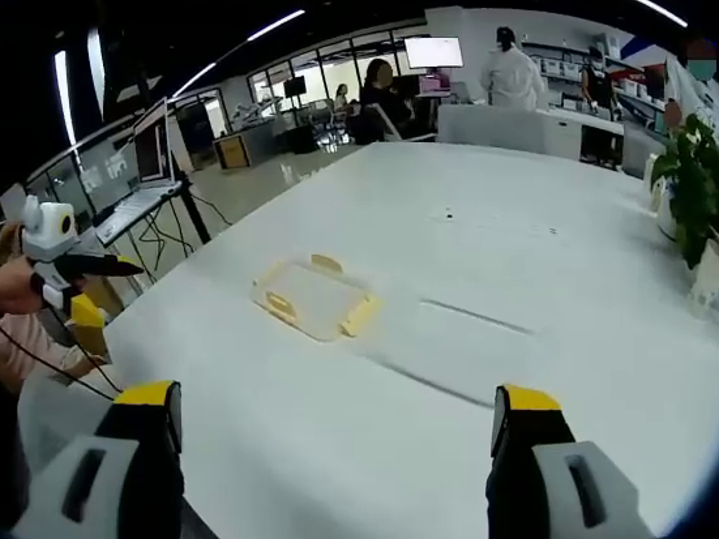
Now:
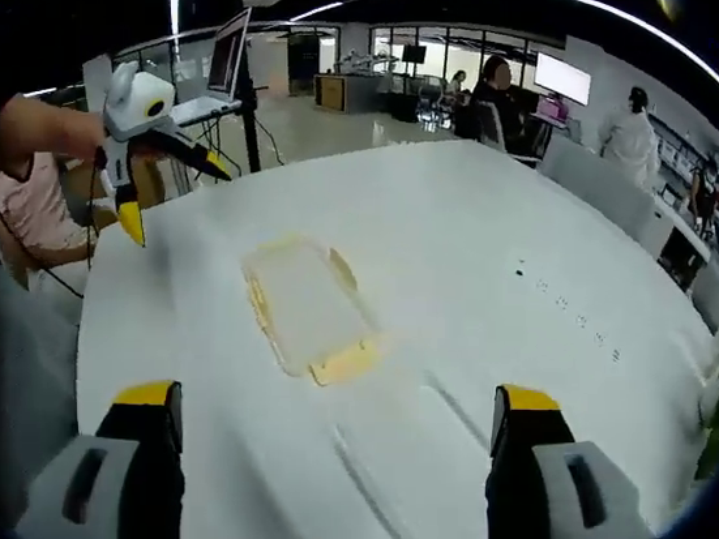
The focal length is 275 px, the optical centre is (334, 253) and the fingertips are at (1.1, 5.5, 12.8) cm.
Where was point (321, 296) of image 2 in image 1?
[321, 287]
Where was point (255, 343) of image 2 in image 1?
[289, 336]
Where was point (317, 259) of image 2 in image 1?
[302, 269]
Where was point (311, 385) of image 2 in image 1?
[345, 340]
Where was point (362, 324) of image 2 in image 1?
[357, 290]
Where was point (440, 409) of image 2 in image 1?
[441, 312]
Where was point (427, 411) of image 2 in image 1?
[433, 317]
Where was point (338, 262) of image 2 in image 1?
[321, 262]
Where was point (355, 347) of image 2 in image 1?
[363, 302]
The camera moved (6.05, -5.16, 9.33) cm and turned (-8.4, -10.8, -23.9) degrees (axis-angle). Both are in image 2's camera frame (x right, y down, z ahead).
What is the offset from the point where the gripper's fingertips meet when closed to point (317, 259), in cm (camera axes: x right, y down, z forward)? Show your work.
Same point in image 1: (302, 269)
Lens distortion: small
Corrected for the turn = (302, 269) rotated by (8.4, 10.8, 23.9) degrees = (357, 226)
Shift in x = 357 - 317 = 40 px
Pixels from centre = 357 - 334 = 23 px
Depth = (focal length * move right - pixels from centre * move ahead) / shift = (275 * 6.05 - 23 * 9.33) / 40 = (1663.75 - 214.59) / 40 = 1449.16 / 40 = 36.2 cm
Right of the camera = (x - centre x) * depth / focal length = (317 - 334) * 36.2 / 275 = -2.2 cm
Down from the camera = (y - centre y) * depth / focal length = (259 - 253) * 36.2 / 275 = 0.8 cm
From the fingertips = (right, down, depth) - fingertips = (-2.2, 0.8, 36.2) - (1.1, 5.5, 12.8) = (-3.3, -4.7, 23.4) cm
Would the fingertips close on that exact spot? no
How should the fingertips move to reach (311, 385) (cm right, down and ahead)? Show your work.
Same point in image 1: (345, 340)
Lens distortion: too large to triangulate
Depth: about 22.5 cm
Right of the camera: about -2.1 cm
Down from the camera: about 11.8 cm
From the fingertips = (right, down, depth) - fingertips = (-2.1, 11.8, 22.5) - (1.1, 5.5, 12.8) = (-3.2, 6.3, 9.7) cm
Would the fingertips close on that exact spot? no
